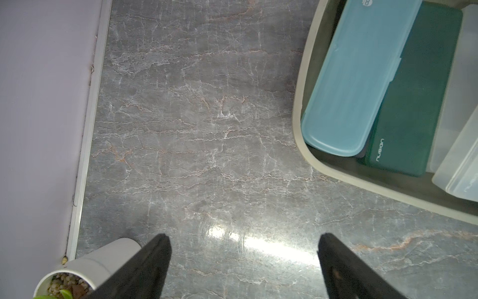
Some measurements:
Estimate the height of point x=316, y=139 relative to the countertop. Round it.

5 cm

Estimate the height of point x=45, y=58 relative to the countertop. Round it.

3 cm

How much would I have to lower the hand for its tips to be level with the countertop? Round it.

16 cm

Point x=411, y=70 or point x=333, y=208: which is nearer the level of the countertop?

Point x=333, y=208

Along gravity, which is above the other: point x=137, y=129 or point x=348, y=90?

Point x=348, y=90

